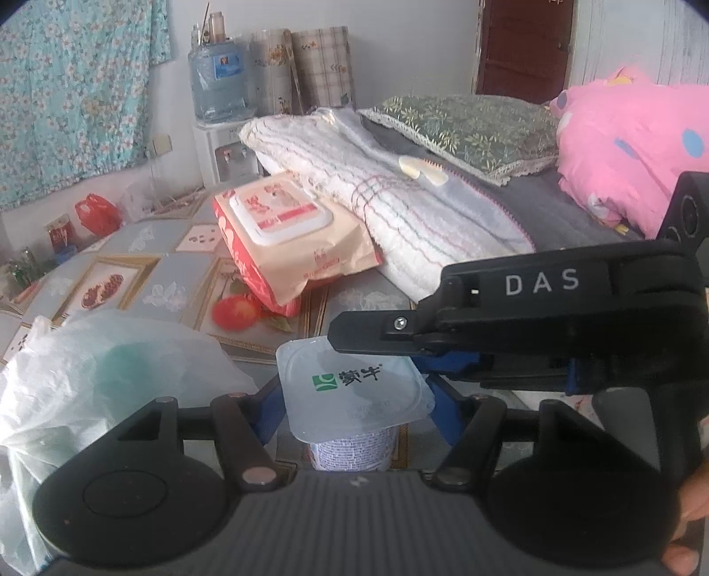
In three-dimensional space, how far apart are point <311, 51> and point <491, 40>?
(A) 3101 mm (B) 1554 mm
B
Camera-to-point <311, 51> range?
(A) 2440 mm (B) 9052 mm (C) 4700 mm (D) 1267 mm
D
Tell me the distance between point <551, 73> and point <399, 296>.
(A) 1406 mm (B) 2459 mm
B
Tell me the distance from the camera to point <231, 439>.
(A) 74 mm (B) 39 mm
A
What's the 3D distance point <86, 191> to point <231, 439>?
(A) 1760 mm (B) 4775 mm (C) 1069 mm (D) 2899 mm
A
Estimate how far from the lens point <491, 40> is.
(A) 1803 mm (B) 6703 mm (C) 12923 mm (D) 3476 mm
A
